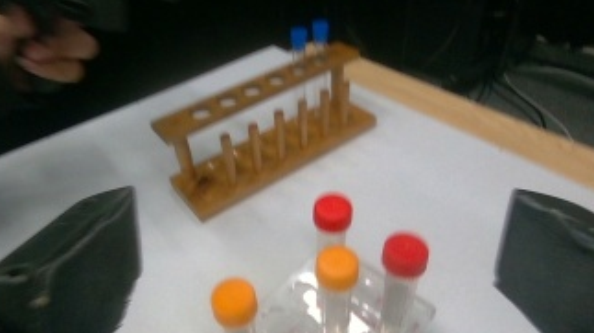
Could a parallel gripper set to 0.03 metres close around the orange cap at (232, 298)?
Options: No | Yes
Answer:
Yes
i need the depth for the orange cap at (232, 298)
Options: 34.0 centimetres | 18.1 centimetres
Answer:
18.1 centimetres
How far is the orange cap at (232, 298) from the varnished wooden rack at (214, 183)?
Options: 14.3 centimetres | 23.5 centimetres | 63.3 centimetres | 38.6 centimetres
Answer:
23.5 centimetres
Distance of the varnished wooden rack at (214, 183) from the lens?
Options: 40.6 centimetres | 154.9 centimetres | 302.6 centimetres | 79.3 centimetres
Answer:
40.6 centimetres
